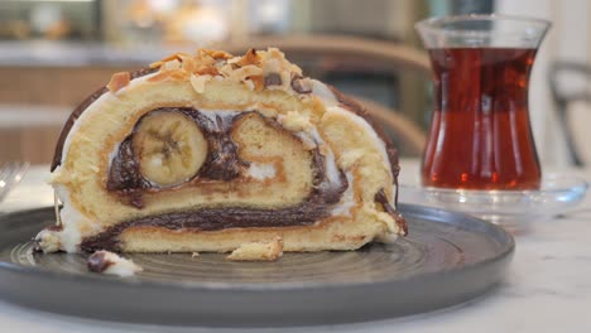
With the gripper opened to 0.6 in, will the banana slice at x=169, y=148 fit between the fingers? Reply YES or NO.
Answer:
NO.
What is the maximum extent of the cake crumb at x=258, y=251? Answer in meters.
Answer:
0.022
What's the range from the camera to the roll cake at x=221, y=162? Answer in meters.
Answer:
0.548
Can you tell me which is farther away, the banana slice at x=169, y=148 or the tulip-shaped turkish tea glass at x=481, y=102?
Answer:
tulip-shaped turkish tea glass
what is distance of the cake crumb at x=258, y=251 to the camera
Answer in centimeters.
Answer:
50.3
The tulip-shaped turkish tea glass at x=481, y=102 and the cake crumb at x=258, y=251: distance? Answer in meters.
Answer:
0.189
